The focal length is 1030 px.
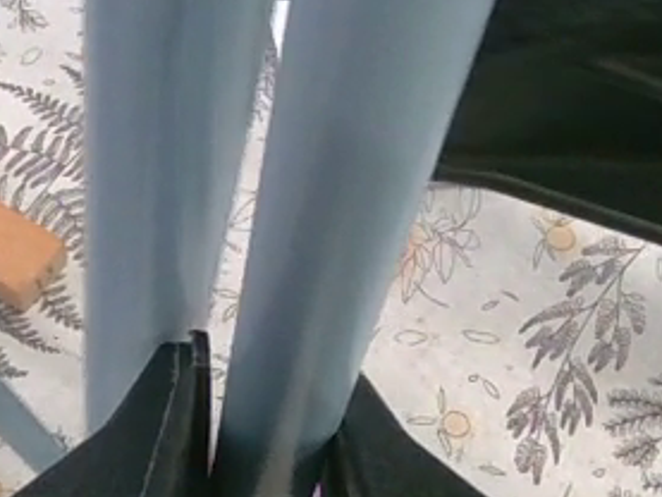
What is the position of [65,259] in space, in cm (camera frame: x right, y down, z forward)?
(-9.0, 0.4, 34.3)

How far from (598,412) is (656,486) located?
2.9 cm

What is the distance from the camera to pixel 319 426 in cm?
11.0

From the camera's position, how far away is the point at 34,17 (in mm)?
405

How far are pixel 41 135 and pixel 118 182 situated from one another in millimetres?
280

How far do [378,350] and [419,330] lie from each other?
1.6cm

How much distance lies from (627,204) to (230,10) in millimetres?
69

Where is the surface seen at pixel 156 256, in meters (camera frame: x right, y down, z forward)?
(-0.021, 0.001, 0.122)

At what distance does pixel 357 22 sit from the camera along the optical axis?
72 mm

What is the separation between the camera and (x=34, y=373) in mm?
325

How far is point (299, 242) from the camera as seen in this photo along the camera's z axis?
9.0cm

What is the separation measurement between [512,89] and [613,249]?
0.915 ft

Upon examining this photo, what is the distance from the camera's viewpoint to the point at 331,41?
2.90 inches

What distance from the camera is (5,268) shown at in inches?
12.90

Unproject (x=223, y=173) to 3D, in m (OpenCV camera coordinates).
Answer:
(-0.012, -0.008, 0.115)

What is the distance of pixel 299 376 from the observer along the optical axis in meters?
0.103

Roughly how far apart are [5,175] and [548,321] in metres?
0.200

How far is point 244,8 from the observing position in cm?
9.4
